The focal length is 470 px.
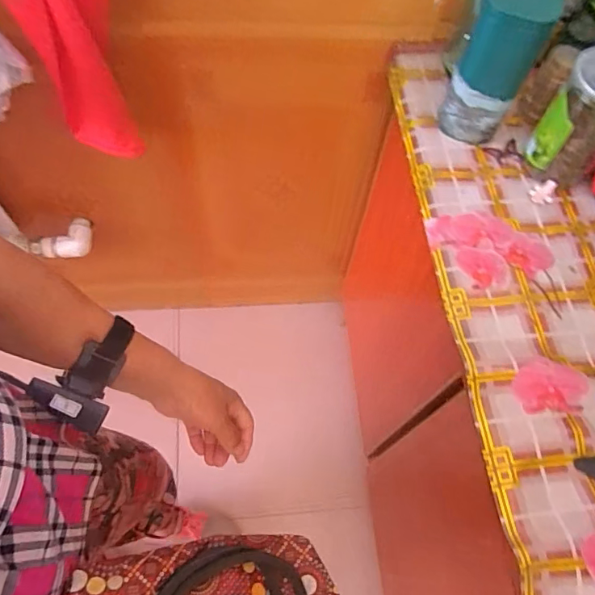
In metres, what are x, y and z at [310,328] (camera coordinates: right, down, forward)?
(0.039, 0.102, 1.423)

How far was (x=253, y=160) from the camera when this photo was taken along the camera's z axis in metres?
0.889

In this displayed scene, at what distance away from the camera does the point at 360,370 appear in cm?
133.2

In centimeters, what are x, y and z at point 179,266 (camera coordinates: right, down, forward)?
(-29.5, -6.9, 118.4)

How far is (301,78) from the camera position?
750mm

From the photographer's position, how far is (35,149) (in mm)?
847

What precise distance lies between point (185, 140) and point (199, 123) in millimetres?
43

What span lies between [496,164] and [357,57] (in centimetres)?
26.6

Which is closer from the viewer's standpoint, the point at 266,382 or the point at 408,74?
the point at 408,74

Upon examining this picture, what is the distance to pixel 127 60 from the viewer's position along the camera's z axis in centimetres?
71.9

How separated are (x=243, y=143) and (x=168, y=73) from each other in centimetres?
16.5

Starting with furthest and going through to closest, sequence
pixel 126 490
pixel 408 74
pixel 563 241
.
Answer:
pixel 408 74, pixel 126 490, pixel 563 241

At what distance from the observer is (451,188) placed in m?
0.585

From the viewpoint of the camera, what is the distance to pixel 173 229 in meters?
1.039

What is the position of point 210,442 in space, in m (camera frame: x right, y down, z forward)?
(-0.099, 0.168, 0.517)

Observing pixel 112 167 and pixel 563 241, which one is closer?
pixel 563 241

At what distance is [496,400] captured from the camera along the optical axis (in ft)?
1.476

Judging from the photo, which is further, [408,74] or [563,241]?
[408,74]

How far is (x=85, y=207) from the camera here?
96.5 centimetres

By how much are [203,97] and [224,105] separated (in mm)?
34

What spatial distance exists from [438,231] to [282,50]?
36.5cm

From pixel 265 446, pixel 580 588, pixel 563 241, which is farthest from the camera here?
pixel 265 446

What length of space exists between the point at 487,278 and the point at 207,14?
499mm
